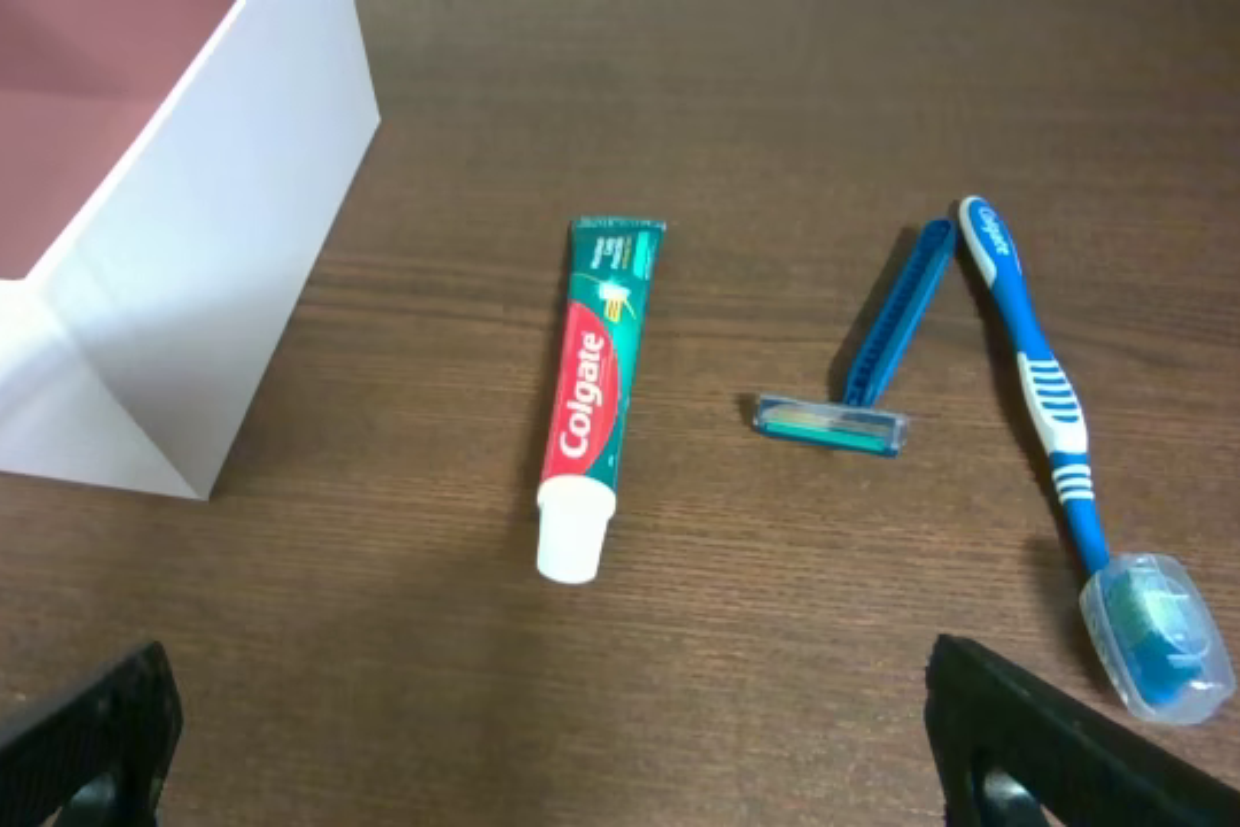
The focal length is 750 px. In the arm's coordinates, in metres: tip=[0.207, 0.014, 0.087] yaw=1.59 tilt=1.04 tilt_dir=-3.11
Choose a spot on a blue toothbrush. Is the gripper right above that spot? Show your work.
Blue toothbrush: at (1144, 609)
Going straight down, the gripper lands at: (542, 797)
Error right in the image ≈ 0.143 m
Error up in the image ≈ 0.038 m
Image right, in the arm's axes = (cos(yaw), sin(yaw)) = (cos(1.59), sin(1.59)) = (-0.019, 1.000)
Image up, in the arm's axes = (-sin(yaw), cos(yaw)) = (-1.000, -0.019)
Move = error right * image right + error up * image up = 0.143 * (-0.019, 1.000) + 0.038 * (-1.000, -0.019) = (-0.041, 0.142) m
Goal = tip + move = (0.207, 0.014) + (-0.041, 0.142) = (0.166, 0.156) m
Distance to move = sqrt((-0.041)^2 + 0.142^2) = 0.148 m
Lined up (within 0.02 m)? 0.148 >= 0.02, so no
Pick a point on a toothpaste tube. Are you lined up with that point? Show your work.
Toothpaste tube: at (614, 242)
Going straight down, the gripper lands at: (542, 797)
Error right in the image ≈ 0.025 m
Error up in the image ≈ 0.172 m
Image right, in the arm's axes = (cos(yaw), sin(yaw)) = (cos(1.59), sin(1.59)) = (-0.019, 1.000)
Image up, in the arm's axes = (-sin(yaw), cos(yaw)) = (-1.000, -0.019)
Move = error right * image right + error up * image up = 0.025 * (-0.019, 1.000) + 0.172 * (-1.000, -0.019) = (-0.172, 0.022) m
Goal = tip + move = (0.207, 0.014) + (-0.172, 0.022) = (0.035, 0.036) m
Distance to move = sqrt((-0.172)^2 + 0.022^2) = 0.173 m
Lined up (within 0.02 m)? 0.173 >= 0.02, so no
